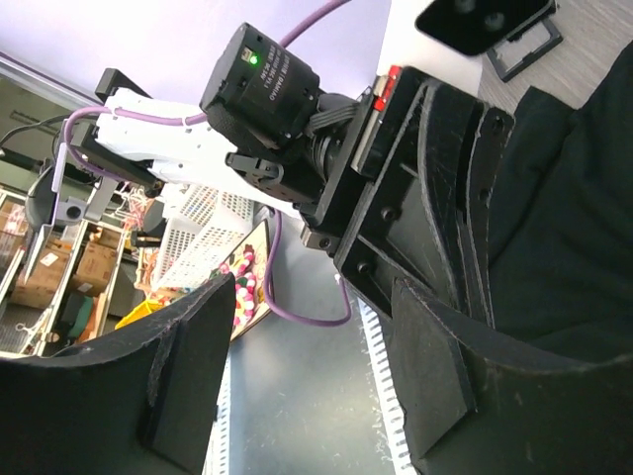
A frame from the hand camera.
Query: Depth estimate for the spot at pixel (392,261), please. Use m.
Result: Approx. 0.176 m
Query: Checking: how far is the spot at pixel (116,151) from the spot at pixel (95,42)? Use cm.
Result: Approx. 26.9 cm
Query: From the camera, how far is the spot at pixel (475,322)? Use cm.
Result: Approx. 9.6 cm
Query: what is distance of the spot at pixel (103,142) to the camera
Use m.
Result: Approx. 0.391 m
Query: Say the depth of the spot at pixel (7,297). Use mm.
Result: Approx. 3207 mm
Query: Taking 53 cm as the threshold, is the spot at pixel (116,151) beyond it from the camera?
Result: Nope
